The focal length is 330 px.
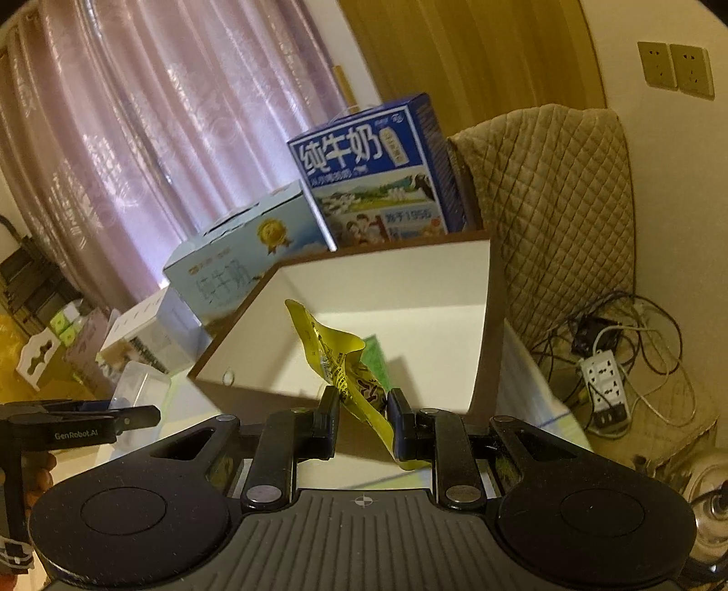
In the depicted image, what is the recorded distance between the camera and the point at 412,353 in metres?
0.443

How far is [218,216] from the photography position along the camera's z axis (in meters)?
1.378

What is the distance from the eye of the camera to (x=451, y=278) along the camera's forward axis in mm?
444

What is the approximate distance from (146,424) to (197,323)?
52.3 cm

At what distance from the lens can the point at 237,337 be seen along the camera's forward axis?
0.457 m

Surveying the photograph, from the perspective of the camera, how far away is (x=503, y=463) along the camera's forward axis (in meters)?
0.072

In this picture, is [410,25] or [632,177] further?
[632,177]

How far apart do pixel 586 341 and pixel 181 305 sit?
91.9 centimetres

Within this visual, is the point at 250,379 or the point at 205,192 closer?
the point at 250,379

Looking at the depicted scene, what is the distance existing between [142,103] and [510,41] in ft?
4.552

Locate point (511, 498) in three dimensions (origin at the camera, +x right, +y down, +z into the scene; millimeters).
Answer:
(28, 35, 53)

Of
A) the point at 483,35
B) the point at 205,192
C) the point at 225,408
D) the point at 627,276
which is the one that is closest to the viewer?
the point at 225,408

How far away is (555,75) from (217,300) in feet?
2.574

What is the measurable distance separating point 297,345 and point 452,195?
0.346 m

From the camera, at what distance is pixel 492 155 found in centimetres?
52.2

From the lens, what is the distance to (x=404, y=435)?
9.4cm

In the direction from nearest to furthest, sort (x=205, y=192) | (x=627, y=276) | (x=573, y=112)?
(x=573, y=112) → (x=627, y=276) → (x=205, y=192)

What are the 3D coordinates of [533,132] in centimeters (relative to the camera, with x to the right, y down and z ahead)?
(31.3, -33.7, 50.8)

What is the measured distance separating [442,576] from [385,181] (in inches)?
19.73

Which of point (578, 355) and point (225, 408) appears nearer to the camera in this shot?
point (225, 408)

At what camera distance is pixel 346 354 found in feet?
0.456

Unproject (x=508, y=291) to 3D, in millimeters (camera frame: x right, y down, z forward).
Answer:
(290, -47, 646)

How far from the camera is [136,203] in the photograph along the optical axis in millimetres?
1269
